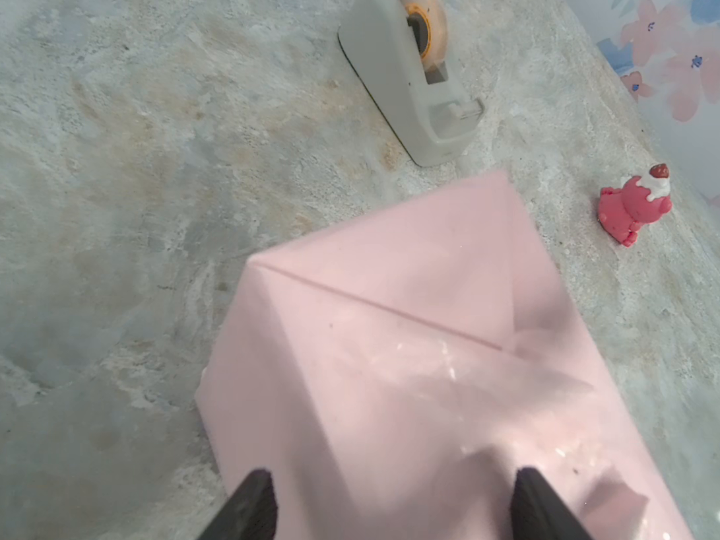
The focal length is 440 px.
To get the grey tape dispenser @ 412,70 sliding toward the red figurine @ 634,208, which side of it do I hit, right or left, camera view? Answer in JSON.
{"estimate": "left"}
If you stood in front of the camera, facing it, which way, right or left, would you turn your head to look straight at the red figurine @ 634,208? Answer in JSON.
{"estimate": "left"}
Scanning upward from the bottom edge of the image, which of the grey tape dispenser @ 412,70 or the red figurine @ 634,208 do you hit last? Answer in JSON.
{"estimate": "the grey tape dispenser"}
